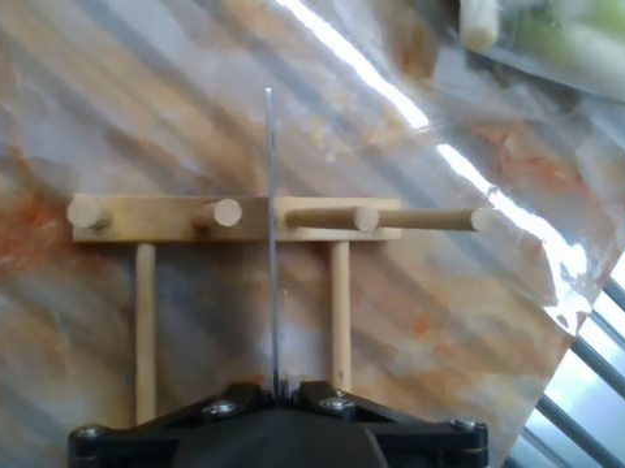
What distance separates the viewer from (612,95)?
31.9 cm

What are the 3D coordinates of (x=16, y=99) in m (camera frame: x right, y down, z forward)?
(-0.132, -0.060, 0.257)

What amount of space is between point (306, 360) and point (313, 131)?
116 mm

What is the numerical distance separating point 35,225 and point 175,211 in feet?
0.203

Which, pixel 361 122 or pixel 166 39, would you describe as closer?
pixel 166 39

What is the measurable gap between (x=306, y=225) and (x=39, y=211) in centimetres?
12.0

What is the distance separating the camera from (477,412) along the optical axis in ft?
1.075

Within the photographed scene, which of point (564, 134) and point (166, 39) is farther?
point (564, 134)

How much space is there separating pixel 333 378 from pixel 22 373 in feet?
0.477

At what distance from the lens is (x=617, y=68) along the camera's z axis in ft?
1.010

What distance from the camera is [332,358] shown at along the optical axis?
0.982 ft

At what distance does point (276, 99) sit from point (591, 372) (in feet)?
0.787

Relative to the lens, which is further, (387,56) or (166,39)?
(387,56)

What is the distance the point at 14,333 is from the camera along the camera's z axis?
257mm

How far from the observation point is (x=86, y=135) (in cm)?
26.5

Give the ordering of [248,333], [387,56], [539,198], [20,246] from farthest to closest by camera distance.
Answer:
[539,198]
[387,56]
[248,333]
[20,246]

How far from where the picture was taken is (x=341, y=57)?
30.3cm

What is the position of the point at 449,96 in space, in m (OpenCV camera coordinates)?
(0.074, -0.074, 0.322)

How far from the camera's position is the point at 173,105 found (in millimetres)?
277

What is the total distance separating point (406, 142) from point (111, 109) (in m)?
0.151

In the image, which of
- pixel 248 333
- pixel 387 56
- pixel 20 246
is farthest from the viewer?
pixel 387 56

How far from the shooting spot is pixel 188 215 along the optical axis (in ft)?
0.874

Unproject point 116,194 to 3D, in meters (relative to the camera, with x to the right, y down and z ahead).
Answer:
(-0.091, -0.018, 0.269)
